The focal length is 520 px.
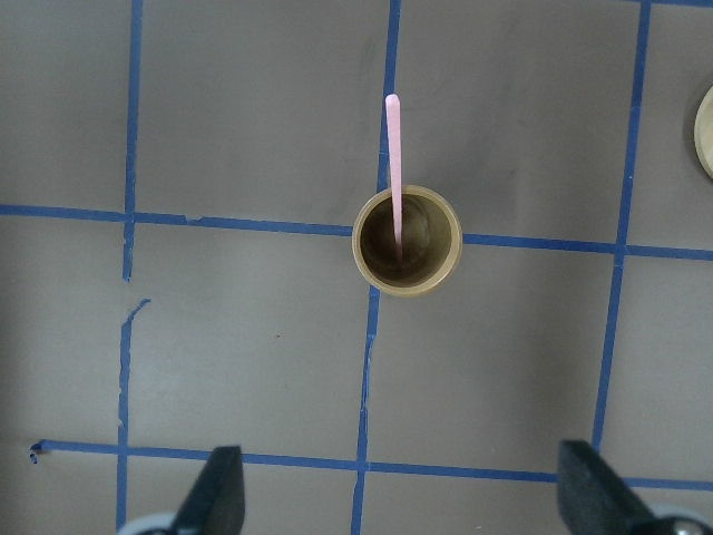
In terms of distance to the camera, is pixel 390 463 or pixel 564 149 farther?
pixel 390 463

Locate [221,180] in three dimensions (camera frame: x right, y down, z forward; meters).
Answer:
(-0.133, -0.084, 0.499)

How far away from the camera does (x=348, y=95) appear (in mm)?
491

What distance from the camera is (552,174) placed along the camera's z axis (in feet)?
1.633

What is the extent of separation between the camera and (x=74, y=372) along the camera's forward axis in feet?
1.708

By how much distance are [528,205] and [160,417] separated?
1.385ft

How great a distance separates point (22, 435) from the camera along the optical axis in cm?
52.8

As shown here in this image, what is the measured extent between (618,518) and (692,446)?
520mm

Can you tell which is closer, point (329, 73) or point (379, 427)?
point (329, 73)

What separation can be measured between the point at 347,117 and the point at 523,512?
1.433 feet

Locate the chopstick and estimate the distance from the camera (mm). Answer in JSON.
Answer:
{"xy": [396, 167], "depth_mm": 339}

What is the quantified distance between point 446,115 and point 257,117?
0.587ft

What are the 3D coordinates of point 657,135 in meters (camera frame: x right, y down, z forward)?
(0.285, -0.126, 0.493)

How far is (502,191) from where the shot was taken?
50.0cm

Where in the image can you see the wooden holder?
(407,280)

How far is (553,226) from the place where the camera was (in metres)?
0.503

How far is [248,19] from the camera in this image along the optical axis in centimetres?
48.3

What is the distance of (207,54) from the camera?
48.7cm
